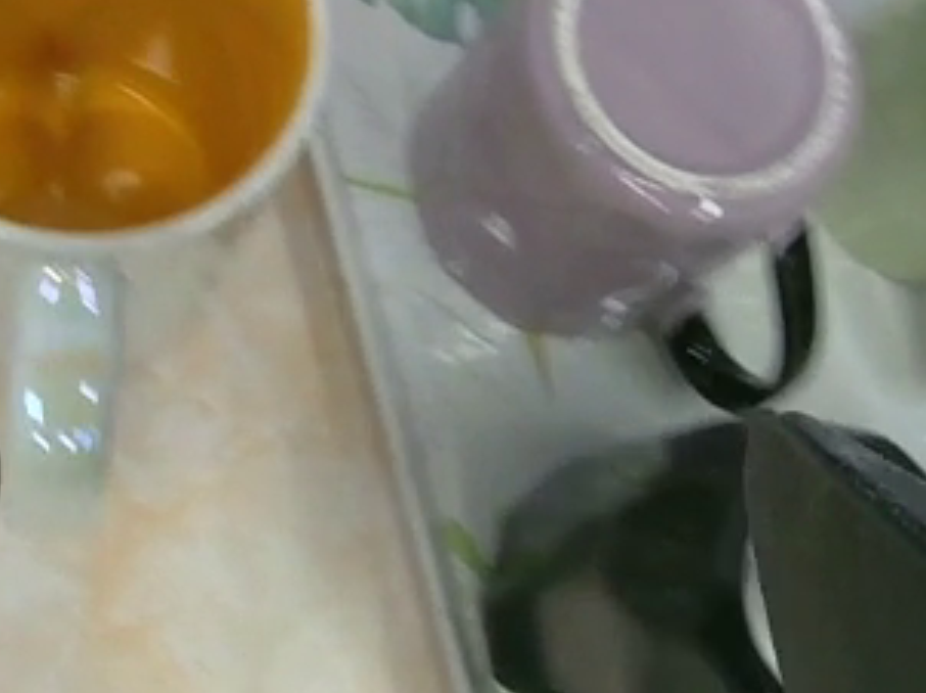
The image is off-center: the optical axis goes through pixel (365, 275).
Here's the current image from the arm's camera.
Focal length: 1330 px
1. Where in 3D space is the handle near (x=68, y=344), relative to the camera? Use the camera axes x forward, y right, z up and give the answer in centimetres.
(22.9, -5.1, -1.2)
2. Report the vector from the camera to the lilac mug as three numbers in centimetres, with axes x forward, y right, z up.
(28.3, 5.6, 2.8)
